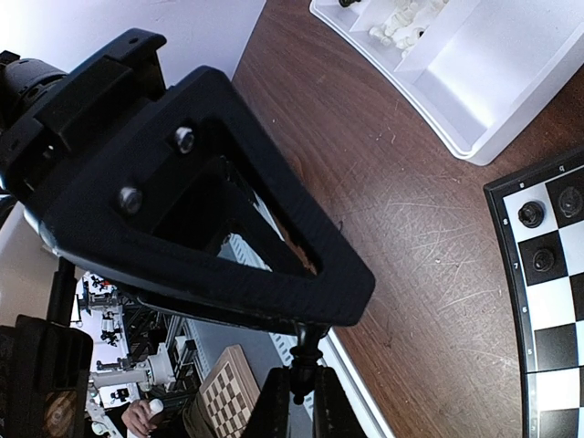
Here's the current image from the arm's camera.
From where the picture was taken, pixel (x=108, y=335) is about 2.86 metres away.
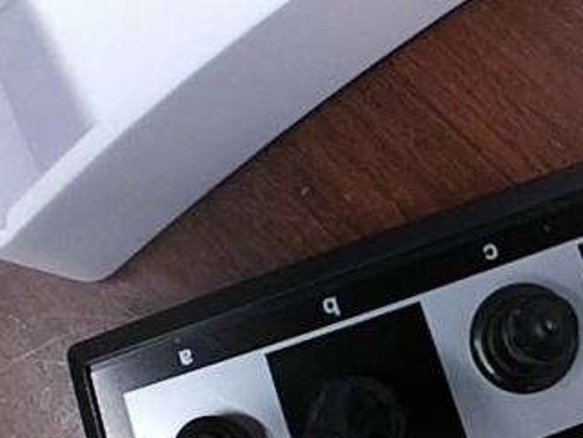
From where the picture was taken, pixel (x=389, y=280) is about 0.11 metres away.
